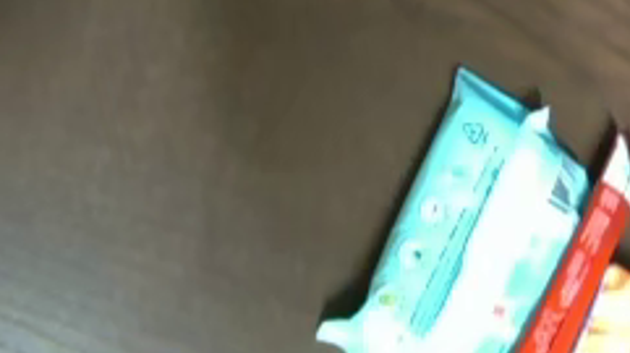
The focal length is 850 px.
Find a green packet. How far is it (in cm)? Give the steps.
Position in the image: (492, 210)
Opposite edges: (401, 214), (544, 292)
Apparent size = √((544 - 401)² + (292 - 214)²) = 163 px
Physical size ≈ 6.5 cm
Distance from the camera = focal length × physical size / apparent size = 850 × 6.5 / 163 = 33.9 cm
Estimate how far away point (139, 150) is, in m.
0.322
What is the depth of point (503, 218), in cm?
33.9
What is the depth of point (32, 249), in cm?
30.7
